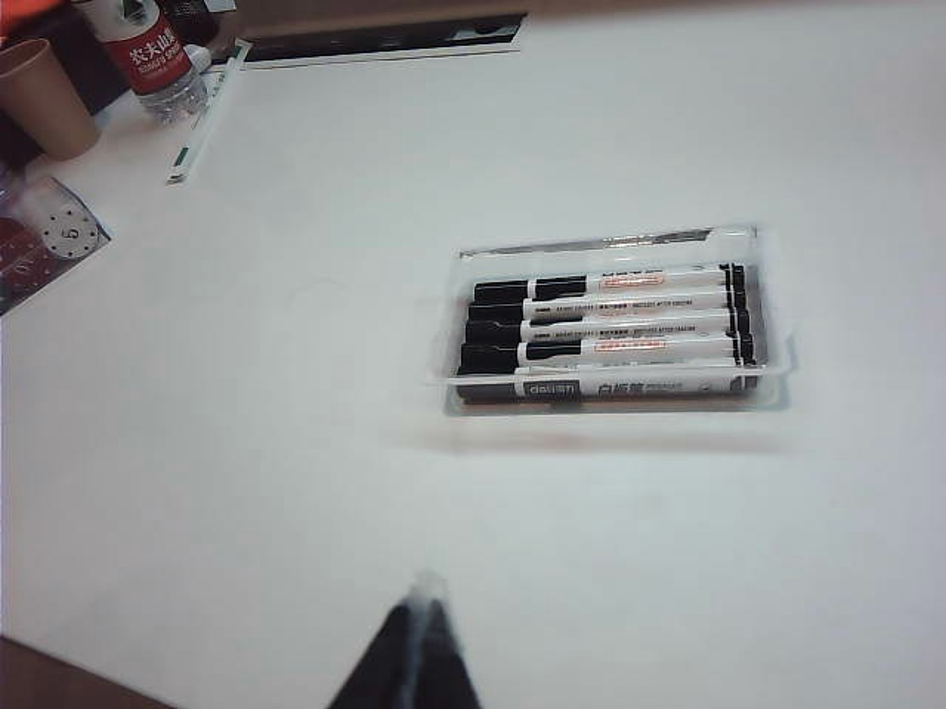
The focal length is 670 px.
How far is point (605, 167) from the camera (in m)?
0.455
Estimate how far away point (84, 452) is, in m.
0.398
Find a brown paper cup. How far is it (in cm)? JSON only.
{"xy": [40, 99], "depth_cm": 62.8}
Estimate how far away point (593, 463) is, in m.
0.313
